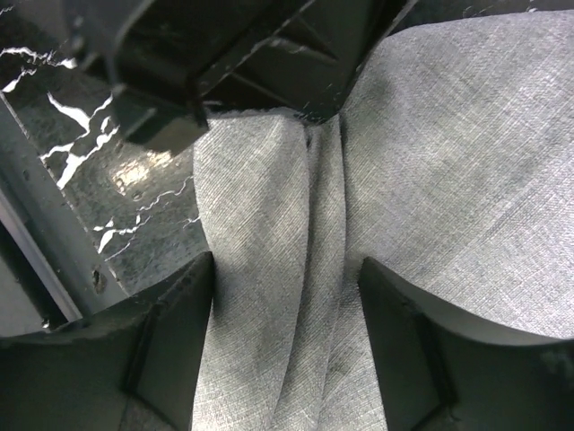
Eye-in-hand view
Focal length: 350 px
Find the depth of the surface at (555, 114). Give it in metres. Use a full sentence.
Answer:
Seen from the camera, the surface at (555, 114) lies at a depth of 0.132 metres.
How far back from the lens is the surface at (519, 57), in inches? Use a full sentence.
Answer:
Along the camera's viewing axis, the surface at (519, 57) is 5.1 inches out.
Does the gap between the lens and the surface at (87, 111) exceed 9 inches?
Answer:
nope
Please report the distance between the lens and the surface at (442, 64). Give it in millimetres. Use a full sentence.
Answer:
From where the picture was taken, the surface at (442, 64) is about 134 millimetres away.
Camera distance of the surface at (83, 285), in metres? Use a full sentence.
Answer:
In this image, the depth of the surface at (83, 285) is roughly 0.173 metres.
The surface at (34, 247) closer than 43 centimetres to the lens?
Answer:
yep
